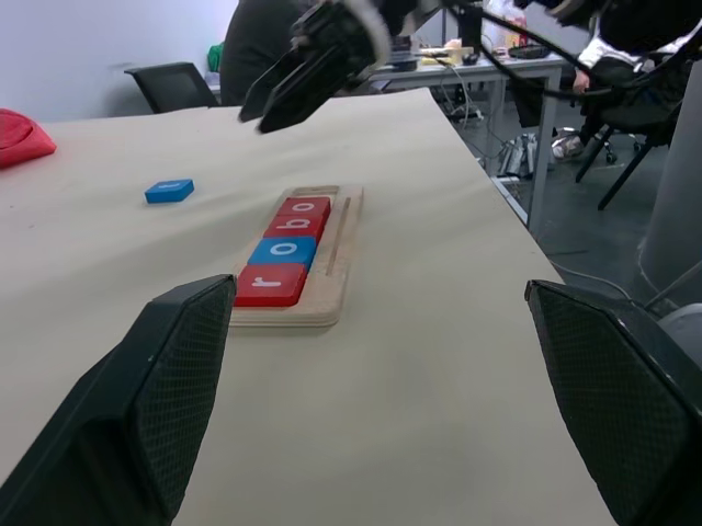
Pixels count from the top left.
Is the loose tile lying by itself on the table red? No, the loose tile is blue.
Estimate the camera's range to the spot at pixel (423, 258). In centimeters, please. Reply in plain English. Roughly 23.4 cm.
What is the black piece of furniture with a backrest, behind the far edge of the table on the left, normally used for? It is a chair, which is used for sitting on.
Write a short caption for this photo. Robot grippers above a table with letter tiles
